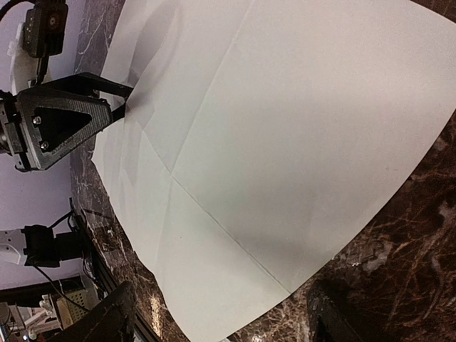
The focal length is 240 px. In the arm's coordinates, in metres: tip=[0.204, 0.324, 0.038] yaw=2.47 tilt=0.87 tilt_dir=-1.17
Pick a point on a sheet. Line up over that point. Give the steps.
Sheet: pixel (279, 120)
Going straight down, the gripper lands at: (265, 271)
Gap right in the picture ≈ 0.006 m
Gap up in the picture ≈ 0.073 m
Picture right, in the arm's axes = (cos(yaw), sin(yaw)) = (cos(2.47), sin(2.47)) = (-0.783, 0.622)
Picture up, in the arm's axes = (-sin(yaw), cos(yaw)) = (-0.622, -0.783)
Move = gap right · picture right + gap up · picture up = 0.006 · (-0.783, 0.622) + 0.073 · (-0.622, -0.783) = (-0.050, -0.053) m
Goal = tip + move = (0.204, 0.324) + (-0.050, -0.053) = (0.154, 0.271) m
Distance to move = √((-0.050)² + (-0.053)²) = 0.073 m
Lined up already (within 0.02 m)? 0.073 ≥ 0.02, so no
